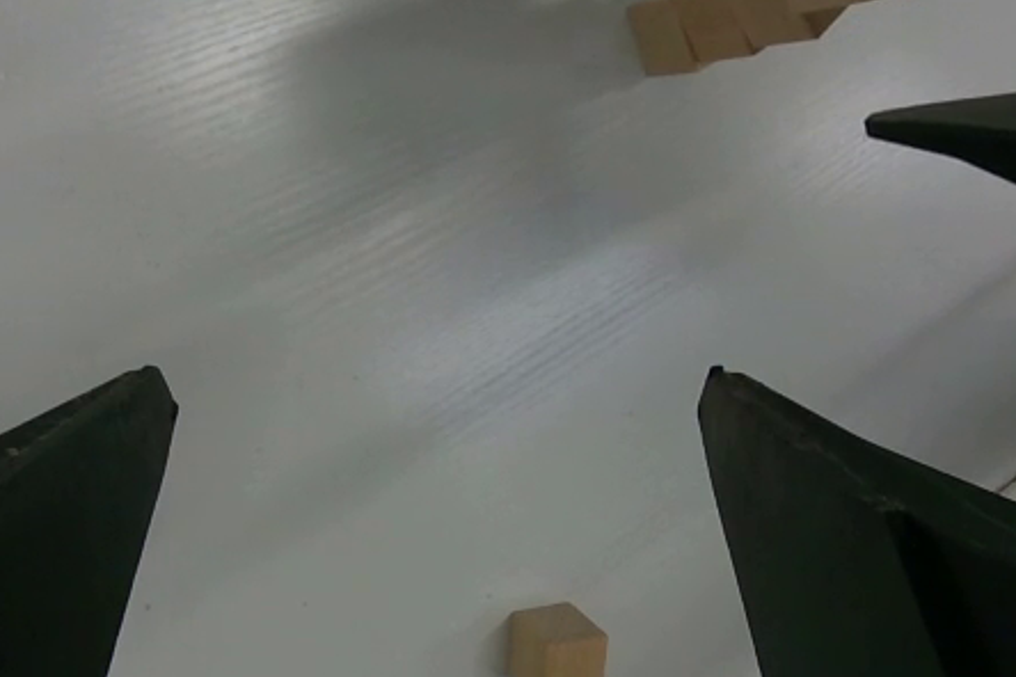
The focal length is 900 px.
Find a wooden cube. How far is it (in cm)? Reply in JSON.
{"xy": [557, 646], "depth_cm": 35.3}
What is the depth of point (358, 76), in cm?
31.4
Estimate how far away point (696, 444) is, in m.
0.41
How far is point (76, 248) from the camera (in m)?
0.28
